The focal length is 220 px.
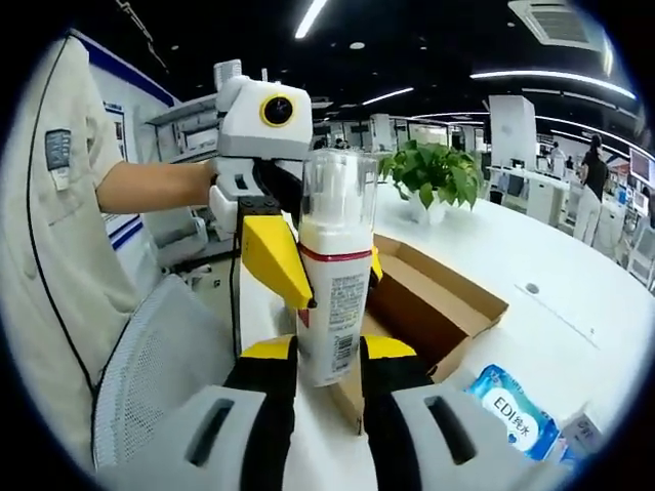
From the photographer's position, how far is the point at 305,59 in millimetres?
2611

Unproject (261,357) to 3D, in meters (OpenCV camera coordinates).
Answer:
(-0.029, 0.049, 0.083)

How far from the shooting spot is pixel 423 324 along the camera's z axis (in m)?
0.262

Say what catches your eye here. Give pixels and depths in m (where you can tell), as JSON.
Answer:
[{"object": "potted plant", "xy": [428, 174], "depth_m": 0.584}, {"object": "open cardboard shoe box", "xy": [435, 297]}, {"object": "white bottle", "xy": [331, 297], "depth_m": 0.083}]

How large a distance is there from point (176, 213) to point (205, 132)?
234.3 cm

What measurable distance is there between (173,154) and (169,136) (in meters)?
0.290

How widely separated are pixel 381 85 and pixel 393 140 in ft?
6.653

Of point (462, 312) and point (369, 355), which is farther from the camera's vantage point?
point (462, 312)

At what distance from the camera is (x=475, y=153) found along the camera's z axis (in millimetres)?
4434

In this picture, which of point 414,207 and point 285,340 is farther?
point 414,207

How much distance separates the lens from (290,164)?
16.9 centimetres

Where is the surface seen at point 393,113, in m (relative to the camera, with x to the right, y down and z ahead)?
(1.960, -3.947, 5.368)

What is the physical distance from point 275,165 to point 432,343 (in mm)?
284

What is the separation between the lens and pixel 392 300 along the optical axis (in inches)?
12.83

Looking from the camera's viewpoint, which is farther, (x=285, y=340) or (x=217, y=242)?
(x=217, y=242)

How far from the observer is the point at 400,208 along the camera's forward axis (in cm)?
88.5

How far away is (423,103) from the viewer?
4.862 metres

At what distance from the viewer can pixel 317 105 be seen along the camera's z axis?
4941 mm
